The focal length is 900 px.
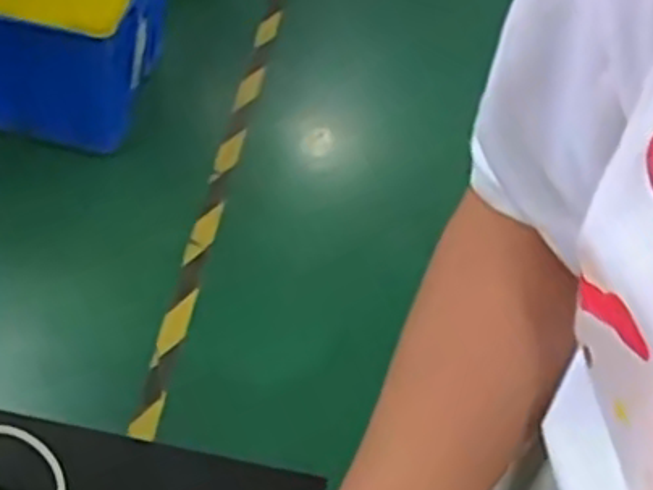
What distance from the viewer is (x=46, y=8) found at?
1.609m

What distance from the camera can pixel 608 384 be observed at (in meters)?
0.319

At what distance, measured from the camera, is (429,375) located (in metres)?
0.396

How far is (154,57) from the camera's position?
1915 mm

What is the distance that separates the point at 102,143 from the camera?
1.859 metres

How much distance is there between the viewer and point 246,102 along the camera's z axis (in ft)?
6.485

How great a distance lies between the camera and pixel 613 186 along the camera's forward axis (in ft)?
0.935

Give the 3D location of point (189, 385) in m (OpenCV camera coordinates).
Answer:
(-0.228, 0.230, 1.449)

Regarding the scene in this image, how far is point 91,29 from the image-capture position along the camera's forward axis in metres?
1.665

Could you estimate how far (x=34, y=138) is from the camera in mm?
1795

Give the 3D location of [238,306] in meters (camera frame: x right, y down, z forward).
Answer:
(-0.164, 0.111, 1.610)
